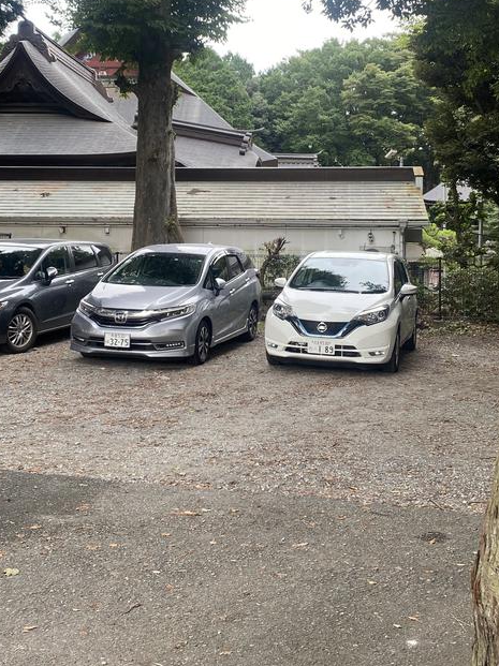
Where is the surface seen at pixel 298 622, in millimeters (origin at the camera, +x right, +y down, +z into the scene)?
(227, 1335, 3870)

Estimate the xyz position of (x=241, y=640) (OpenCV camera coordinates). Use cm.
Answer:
(-4, 135, 369)

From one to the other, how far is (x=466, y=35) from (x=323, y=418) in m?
8.77

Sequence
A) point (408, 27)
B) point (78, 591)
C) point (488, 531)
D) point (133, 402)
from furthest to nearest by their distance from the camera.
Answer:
point (408, 27)
point (133, 402)
point (78, 591)
point (488, 531)

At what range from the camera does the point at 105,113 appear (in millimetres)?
27658

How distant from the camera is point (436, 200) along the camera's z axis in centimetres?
3833

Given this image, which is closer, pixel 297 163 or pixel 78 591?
pixel 78 591

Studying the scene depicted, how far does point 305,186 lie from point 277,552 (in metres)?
19.3

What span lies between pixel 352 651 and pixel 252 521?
66.6 inches

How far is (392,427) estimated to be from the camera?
320 inches

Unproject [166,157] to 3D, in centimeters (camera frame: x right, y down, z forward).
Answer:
(-193, -411, 1820)

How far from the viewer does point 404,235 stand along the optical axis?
2189cm

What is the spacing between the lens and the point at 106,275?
12445 mm

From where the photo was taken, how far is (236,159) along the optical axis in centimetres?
3129

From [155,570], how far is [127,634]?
72 cm

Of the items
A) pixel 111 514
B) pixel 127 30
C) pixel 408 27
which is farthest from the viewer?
pixel 408 27

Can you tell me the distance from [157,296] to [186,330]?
0.76 meters

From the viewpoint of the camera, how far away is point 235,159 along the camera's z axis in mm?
31238

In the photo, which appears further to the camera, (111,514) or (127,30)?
(127,30)

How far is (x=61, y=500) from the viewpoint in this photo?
5.61 meters

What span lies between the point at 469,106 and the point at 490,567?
86.1 ft

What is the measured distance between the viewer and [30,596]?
4058 mm

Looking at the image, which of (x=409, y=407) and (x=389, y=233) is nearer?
(x=409, y=407)
